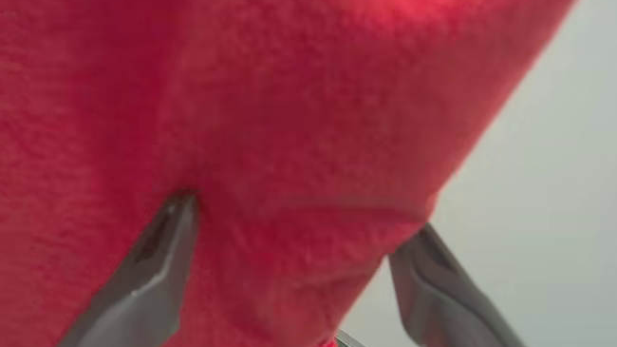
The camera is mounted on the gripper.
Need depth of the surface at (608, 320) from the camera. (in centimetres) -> Estimated at 55.8 cm.
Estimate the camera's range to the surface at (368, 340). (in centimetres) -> That's 71.5 cm.
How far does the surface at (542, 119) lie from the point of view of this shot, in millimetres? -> I'd estimate 512 mm.
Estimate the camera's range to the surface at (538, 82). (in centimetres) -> Depth: 50.0 cm.
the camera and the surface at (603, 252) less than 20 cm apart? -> No.
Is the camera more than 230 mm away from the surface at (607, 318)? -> Yes.
